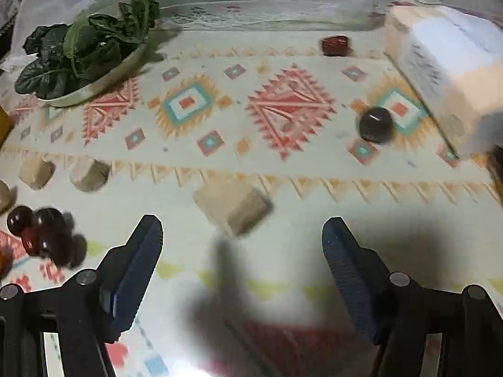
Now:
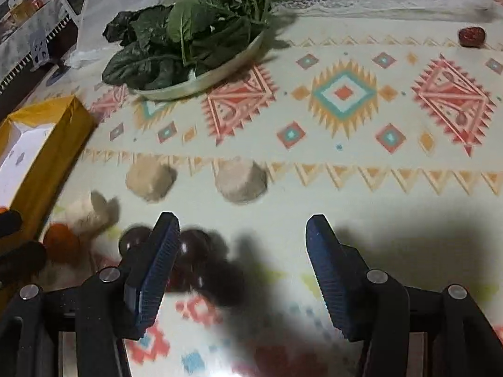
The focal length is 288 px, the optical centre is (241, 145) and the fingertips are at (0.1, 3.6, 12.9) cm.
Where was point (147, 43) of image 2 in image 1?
[47, 59]
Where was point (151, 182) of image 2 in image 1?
[34, 174]
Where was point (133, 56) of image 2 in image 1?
[37, 70]
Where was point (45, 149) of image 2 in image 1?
out of view
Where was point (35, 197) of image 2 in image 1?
out of view
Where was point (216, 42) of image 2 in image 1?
[95, 59]
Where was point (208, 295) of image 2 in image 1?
[53, 257]
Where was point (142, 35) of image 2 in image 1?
[45, 51]
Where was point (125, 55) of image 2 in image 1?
[31, 69]
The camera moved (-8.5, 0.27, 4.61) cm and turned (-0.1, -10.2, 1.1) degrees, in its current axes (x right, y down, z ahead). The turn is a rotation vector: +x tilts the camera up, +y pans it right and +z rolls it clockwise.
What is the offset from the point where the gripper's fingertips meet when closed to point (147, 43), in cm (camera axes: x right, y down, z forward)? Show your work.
Same point in image 1: (47, 59)
Lens distortion: too large to triangulate
Estimated depth ~ 26.1 cm
Right of the camera ~ -9.3 cm
Down from the camera ~ -10.1 cm
Offset = (right, down, depth) - fingertips = (-9.3, -10.1, 26.1) - (0.1, 3.6, 12.9) = (-9.4, -13.7, 13.2) cm
Would closing now pinch that exact spot? no
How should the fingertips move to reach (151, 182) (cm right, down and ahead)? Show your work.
Same point in image 1: (34, 174)
Lens distortion: too large to triangulate
Estimated depth ~ 19.7 cm
Right of the camera ~ -6.4 cm
Down from the camera ~ 2.7 cm
Offset = (right, down, depth) - fingertips = (-6.4, 2.7, 19.7) - (0.1, 3.6, 12.9) = (-6.5, -0.9, 6.8) cm
Would closing now pinch that exact spot? no
